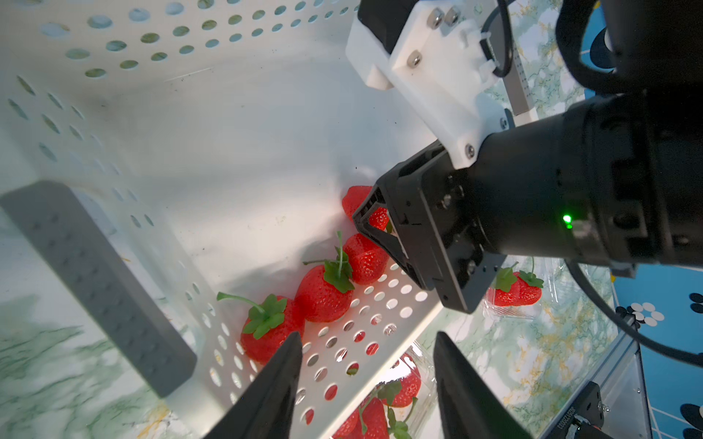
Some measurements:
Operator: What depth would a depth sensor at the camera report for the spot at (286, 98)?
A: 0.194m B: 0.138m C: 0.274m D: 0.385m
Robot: A
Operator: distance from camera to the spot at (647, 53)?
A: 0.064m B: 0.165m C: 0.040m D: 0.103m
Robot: A
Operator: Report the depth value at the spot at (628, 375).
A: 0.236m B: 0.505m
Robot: B
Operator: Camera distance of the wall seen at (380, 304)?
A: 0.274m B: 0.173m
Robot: B
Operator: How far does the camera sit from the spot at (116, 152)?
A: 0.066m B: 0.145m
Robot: B
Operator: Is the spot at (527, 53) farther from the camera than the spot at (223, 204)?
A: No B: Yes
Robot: B
